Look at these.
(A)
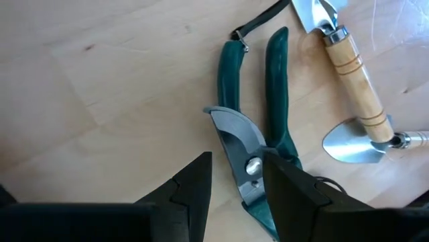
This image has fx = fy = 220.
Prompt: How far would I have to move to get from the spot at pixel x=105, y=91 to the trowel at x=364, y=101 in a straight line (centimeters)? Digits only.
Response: 19.2

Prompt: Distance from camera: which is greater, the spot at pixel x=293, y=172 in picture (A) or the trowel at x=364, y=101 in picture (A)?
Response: trowel at x=364, y=101 in picture (A)

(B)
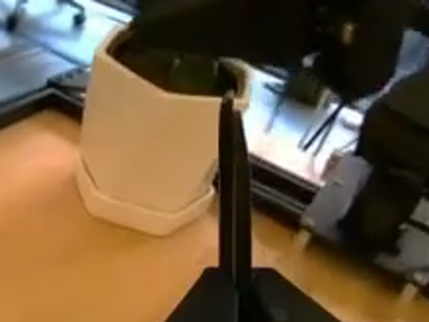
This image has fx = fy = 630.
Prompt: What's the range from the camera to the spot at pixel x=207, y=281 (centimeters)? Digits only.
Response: 9.8

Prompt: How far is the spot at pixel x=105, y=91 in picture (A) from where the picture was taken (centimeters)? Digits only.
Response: 12.4

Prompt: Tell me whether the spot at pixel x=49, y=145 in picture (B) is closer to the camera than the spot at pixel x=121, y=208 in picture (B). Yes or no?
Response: No.

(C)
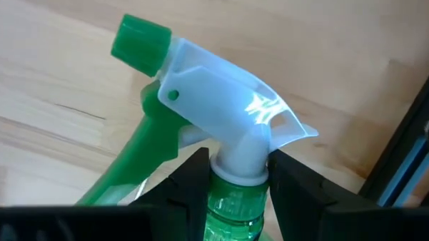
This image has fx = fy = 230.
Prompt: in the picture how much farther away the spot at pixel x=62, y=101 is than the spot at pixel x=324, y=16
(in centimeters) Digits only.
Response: 2.8

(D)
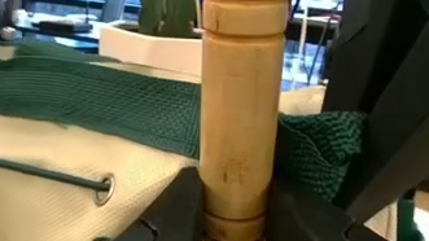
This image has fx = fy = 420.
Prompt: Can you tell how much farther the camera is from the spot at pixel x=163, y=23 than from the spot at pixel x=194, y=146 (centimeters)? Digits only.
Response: 32.0

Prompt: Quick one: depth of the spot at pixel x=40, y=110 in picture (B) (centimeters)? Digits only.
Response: 68.0

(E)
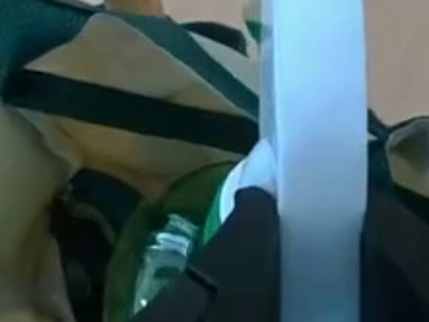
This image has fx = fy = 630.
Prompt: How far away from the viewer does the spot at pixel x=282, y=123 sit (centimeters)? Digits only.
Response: 9.3

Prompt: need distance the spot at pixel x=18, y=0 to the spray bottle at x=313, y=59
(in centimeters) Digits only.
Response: 8.5

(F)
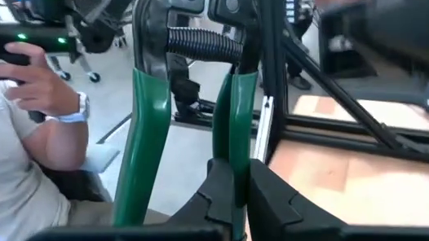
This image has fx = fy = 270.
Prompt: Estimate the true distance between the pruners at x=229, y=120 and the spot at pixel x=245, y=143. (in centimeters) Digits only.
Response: 1.1

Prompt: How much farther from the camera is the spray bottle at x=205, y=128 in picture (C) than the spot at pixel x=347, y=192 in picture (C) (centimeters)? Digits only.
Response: 2.4

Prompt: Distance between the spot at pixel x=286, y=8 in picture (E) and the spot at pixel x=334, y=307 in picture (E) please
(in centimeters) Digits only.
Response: 4.5

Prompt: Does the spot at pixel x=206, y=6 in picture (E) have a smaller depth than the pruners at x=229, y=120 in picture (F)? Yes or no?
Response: No.

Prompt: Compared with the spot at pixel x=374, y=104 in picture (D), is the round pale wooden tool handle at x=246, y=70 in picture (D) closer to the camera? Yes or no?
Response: Yes.

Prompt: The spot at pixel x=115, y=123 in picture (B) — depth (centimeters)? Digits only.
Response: 50.5

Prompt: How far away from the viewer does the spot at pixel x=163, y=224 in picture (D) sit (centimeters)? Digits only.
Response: 7.2

